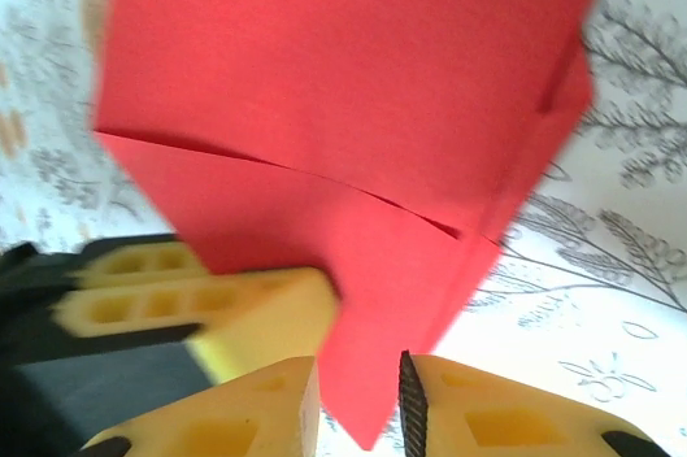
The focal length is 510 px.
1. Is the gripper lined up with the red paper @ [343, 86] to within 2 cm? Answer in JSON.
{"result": false}
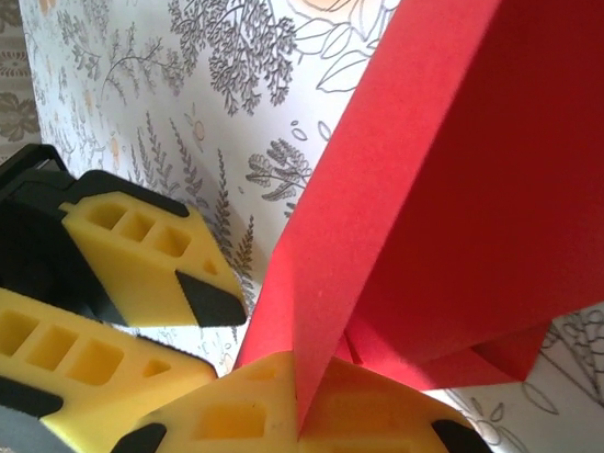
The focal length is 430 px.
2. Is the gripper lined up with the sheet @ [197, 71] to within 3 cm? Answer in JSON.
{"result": false}
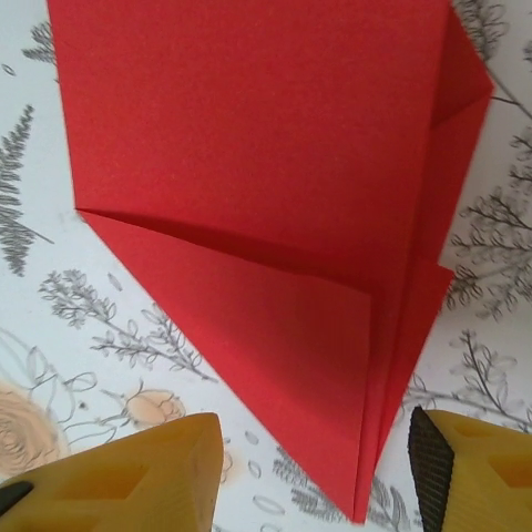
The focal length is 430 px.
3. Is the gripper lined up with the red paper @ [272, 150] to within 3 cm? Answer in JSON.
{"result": false}
